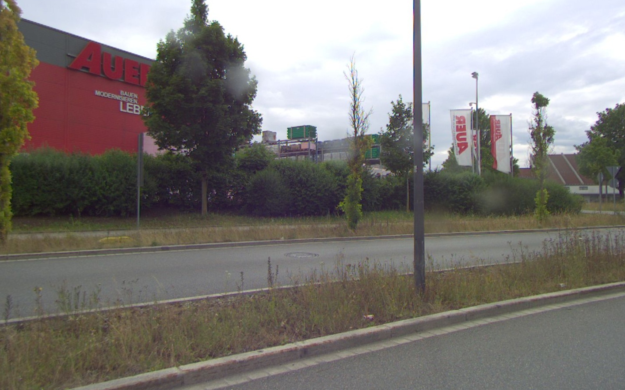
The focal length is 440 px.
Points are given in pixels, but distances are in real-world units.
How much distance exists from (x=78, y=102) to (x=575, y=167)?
50829 millimetres

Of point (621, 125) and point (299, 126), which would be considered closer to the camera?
point (299, 126)

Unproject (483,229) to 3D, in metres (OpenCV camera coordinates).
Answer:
(6.00, 1.15, 15.67)

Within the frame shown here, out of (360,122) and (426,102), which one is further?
(426,102)

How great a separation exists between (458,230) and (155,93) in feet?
43.3

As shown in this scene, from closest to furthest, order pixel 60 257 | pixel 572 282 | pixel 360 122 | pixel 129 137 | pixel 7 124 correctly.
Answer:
pixel 572 282 → pixel 60 257 → pixel 7 124 → pixel 360 122 → pixel 129 137

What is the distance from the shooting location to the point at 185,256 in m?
8.86

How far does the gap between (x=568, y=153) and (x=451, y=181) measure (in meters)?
39.3

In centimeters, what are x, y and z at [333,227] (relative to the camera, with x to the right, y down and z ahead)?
(61, 96, 1330)

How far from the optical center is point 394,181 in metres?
27.3

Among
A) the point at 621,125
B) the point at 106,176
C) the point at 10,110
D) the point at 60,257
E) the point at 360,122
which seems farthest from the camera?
the point at 621,125

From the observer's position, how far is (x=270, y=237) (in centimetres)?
1151

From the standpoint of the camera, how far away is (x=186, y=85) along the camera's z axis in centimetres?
2046

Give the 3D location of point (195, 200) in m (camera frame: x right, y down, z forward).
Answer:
(-5.95, 0.28, 21.74)

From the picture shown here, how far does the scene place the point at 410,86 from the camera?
20.4 ft

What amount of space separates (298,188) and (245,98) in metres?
5.02

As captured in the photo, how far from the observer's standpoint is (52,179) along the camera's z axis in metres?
16.0

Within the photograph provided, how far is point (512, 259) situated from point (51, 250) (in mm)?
9537

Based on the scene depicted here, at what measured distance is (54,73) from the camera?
27.4m

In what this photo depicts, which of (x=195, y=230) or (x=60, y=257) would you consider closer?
(x=60, y=257)

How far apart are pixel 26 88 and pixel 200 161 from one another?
9282mm

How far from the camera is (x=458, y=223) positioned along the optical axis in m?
16.3

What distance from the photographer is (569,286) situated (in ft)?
20.5
